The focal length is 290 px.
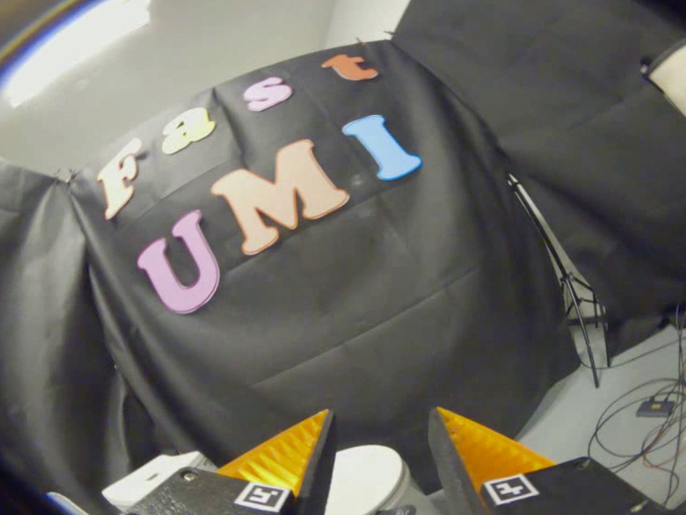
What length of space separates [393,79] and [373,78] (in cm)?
8.5

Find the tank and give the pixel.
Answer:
(153, 479)

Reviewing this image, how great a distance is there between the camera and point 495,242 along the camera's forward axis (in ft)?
2.794

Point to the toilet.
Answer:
[377,511]

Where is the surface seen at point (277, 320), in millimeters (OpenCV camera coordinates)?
(-196, 206, 827)

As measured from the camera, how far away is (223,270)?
872 mm

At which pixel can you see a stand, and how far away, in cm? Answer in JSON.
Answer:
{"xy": [578, 310], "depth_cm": 82.7}

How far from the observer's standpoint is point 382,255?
85.6 cm

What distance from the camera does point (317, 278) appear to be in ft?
2.785

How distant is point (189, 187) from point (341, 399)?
96.5cm

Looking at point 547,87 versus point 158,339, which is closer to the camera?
point 547,87

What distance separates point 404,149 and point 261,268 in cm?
64.8

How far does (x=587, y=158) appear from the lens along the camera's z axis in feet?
1.983

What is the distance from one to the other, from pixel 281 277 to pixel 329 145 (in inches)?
20.88

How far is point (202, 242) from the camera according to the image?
2.939 ft

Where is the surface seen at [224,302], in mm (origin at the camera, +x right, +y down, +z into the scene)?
(-371, 149, 848)

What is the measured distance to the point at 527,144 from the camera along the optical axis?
2.603 ft

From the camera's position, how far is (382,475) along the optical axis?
1.062ft
